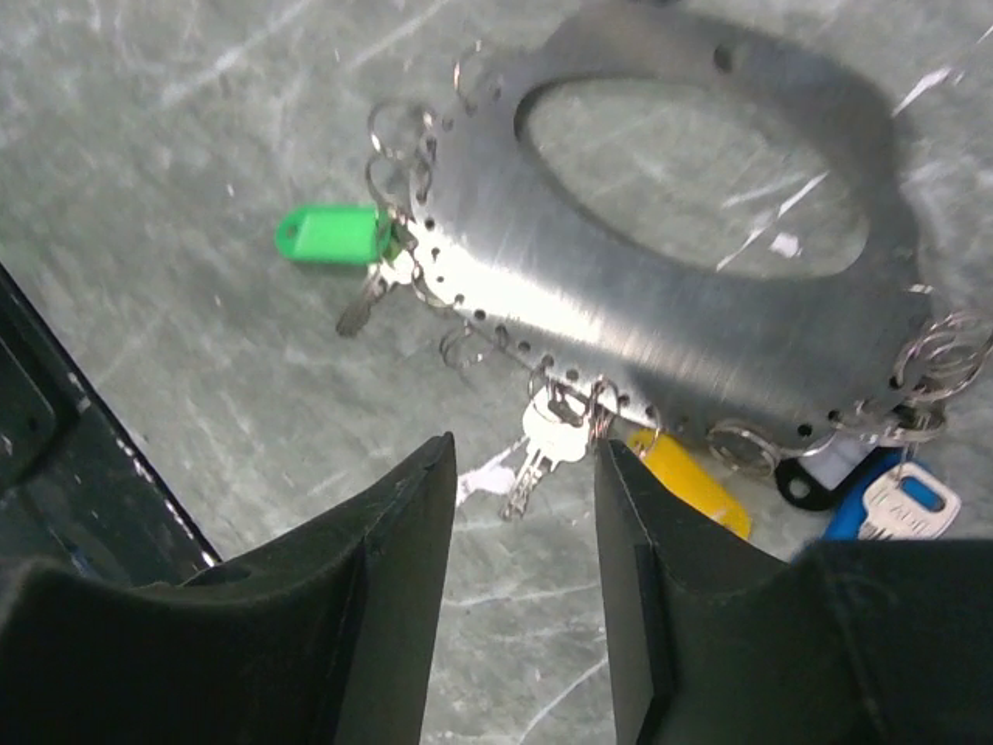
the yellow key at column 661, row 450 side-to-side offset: Right by 4.0 cm
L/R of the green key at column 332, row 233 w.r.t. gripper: Left
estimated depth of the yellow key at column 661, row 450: 21.4 cm
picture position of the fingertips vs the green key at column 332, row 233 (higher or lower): Lower
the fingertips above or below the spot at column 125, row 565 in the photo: Above
